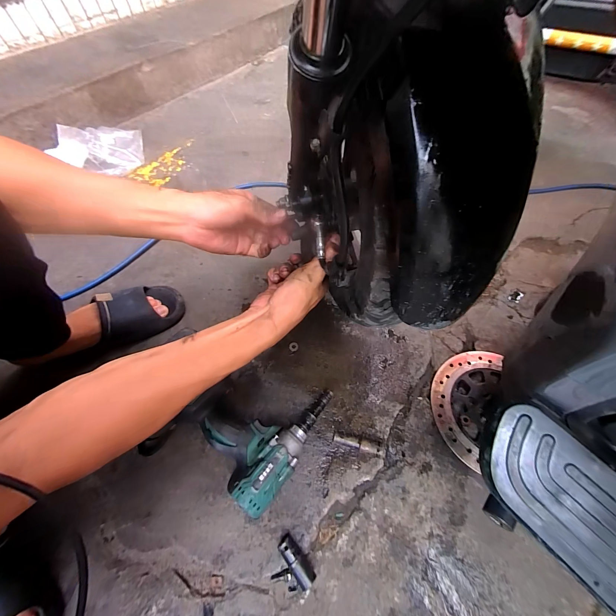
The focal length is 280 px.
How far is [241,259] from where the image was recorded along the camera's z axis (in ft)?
2.118

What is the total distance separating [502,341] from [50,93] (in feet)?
4.336

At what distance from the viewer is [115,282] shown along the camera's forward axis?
615mm

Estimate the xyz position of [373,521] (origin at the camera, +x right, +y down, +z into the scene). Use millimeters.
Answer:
(96, 314, 411)

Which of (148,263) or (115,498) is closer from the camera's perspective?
(115,498)

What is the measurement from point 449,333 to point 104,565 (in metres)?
0.656

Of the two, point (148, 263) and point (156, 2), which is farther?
point (156, 2)

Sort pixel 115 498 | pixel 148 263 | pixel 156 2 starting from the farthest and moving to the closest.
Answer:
pixel 156 2 > pixel 148 263 > pixel 115 498

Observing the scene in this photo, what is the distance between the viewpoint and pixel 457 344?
1.791 ft

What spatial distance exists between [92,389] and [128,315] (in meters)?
0.301

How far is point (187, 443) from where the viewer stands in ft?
1.491

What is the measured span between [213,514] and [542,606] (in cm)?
45.0

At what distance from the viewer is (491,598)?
0.365 meters

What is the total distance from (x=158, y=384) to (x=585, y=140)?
1.312m

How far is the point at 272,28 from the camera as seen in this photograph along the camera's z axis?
1198 mm

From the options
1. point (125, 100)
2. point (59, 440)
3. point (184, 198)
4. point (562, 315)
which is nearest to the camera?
point (562, 315)

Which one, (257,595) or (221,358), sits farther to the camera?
(257,595)

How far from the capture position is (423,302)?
23.8cm

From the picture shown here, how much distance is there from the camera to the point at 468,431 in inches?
18.25

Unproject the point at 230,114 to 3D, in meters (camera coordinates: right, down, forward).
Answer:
(-0.279, -0.697, 1.003)

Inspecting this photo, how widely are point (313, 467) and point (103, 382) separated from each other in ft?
1.061

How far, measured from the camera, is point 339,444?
0.451m

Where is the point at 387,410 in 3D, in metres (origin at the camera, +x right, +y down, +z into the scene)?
(0.138, 0.178, 0.483)
